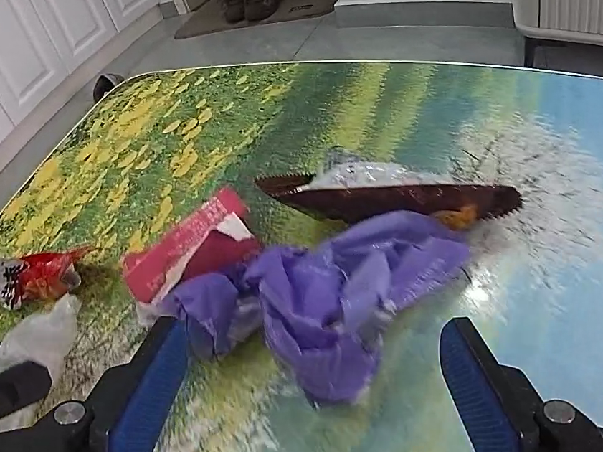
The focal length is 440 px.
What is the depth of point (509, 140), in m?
0.234
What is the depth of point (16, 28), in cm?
135.7
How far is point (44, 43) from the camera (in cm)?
150.8
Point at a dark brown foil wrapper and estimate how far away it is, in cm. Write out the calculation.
Position in the image: (458, 205)
Edge pixels: (268, 195), (516, 209)
Size in pixels = √((516 − 268)² + (209 − 195)²) = 248 px
Physical size ≈ 11.2 cm
Depth = focal length × physical size / size in pixels = 440 × 11.2 / 248 = 19.9 cm
